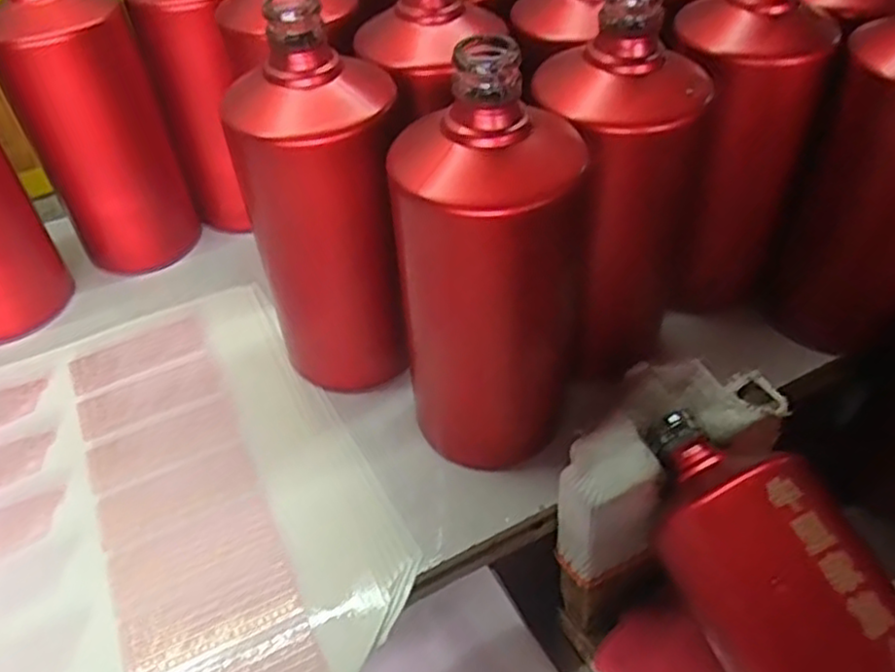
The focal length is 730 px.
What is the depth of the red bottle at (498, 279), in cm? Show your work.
Edge pixels: (488, 35), (488, 469)
Real size ~ 19.8 cm
Size in pixels = 469 - 35 = 434 px
Depth = focal length * real size / size in pixels = 730 * 19.8 / 434 = 33.3 cm
